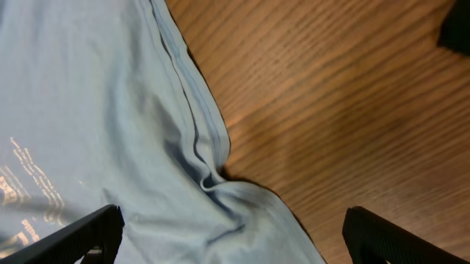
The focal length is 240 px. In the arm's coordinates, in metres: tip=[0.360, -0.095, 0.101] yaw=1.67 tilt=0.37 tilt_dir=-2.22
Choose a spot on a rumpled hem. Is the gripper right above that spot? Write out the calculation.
Rumpled hem: at (205, 169)
Spot straight below the gripper: (269, 150)
Error right in the image ≈ -0.057 m
Error up in the image ≈ -0.021 m
Image right, in the arm's axes = (cos(yaw), sin(yaw)) = (cos(1.67), sin(1.67)) = (-0.099, 0.995)
Image up, in the arm's axes = (-sin(yaw), cos(yaw)) = (-0.995, -0.099)
Move = error right × image right + error up × image up = -0.057 × (-0.099, 0.995) + (-0.021) × (-0.995, -0.099) = (0.027, -0.055) m
Target = tip + move = (0.360, -0.095) + (0.027, -0.055) = (0.387, -0.150) m
Distance to move = √(0.027² + (-0.055)²) = 0.061 m
Lined up (within 0.02 m)? 0.061 ≥ 0.02, so no
